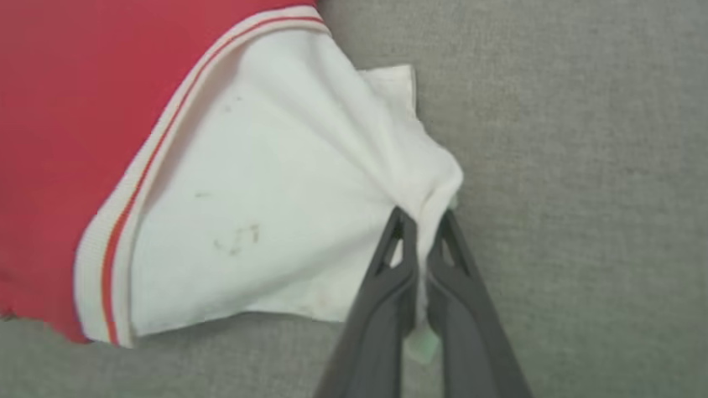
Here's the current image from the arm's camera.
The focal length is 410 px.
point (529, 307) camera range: 0.126 m
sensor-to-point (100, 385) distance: 0.162 m
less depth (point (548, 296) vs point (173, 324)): Point (548, 296)
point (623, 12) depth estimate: 0.165 m
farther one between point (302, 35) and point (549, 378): Point (302, 35)
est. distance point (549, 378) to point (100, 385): 0.158 m
